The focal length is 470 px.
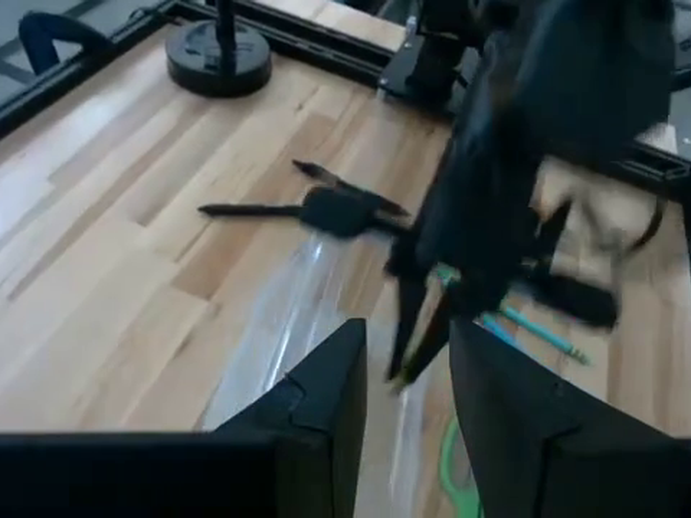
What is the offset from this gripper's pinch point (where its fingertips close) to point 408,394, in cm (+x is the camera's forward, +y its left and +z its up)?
(27.0, -3.5, -9.1)

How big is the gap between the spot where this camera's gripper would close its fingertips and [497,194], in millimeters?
152

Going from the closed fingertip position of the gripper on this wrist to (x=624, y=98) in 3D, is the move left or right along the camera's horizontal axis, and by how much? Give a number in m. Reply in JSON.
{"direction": "right", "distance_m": 0.095}

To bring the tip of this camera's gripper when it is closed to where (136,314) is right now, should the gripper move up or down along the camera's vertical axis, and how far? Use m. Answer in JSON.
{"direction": "down", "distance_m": 0.025}

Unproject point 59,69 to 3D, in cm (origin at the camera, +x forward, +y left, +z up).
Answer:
(52.7, 31.3, 20.8)

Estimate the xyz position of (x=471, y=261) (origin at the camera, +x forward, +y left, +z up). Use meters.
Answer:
(0.226, -0.062, -0.001)

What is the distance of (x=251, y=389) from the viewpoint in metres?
0.365

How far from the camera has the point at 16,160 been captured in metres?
0.465

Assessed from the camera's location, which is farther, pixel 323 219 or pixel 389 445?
pixel 389 445

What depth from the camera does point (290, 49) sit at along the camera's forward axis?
2.076 ft

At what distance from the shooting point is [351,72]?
623 mm

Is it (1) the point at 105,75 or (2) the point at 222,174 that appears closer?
(2) the point at 222,174

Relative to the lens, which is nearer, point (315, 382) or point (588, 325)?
point (315, 382)

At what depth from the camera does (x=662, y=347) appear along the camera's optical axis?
438 millimetres

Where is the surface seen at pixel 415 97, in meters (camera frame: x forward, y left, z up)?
(0.595, -0.090, 0.208)

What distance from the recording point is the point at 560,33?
177 millimetres

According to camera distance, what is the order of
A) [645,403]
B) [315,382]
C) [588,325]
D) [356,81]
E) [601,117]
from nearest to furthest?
[315,382] → [601,117] → [588,325] → [645,403] → [356,81]

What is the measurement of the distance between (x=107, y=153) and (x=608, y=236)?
55.3 centimetres

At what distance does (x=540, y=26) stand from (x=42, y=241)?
1.385 ft

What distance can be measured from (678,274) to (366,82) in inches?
17.61

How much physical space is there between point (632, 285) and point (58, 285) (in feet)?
1.809

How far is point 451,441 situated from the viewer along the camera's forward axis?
35.7cm

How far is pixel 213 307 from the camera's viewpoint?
403mm

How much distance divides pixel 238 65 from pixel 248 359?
363 millimetres

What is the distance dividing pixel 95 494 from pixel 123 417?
34.8 cm

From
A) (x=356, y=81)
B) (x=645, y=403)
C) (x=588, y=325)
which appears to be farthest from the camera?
(x=356, y=81)

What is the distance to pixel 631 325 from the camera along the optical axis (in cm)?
44.9
